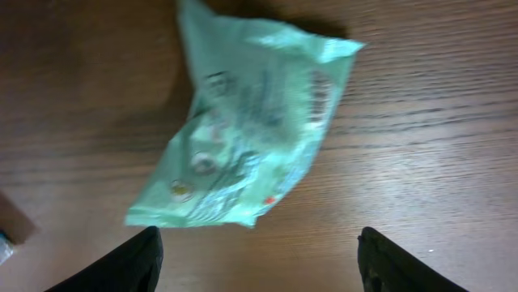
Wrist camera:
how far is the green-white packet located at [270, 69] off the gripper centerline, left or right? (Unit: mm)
6 right
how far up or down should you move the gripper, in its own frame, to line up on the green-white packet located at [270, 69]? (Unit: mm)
53 up
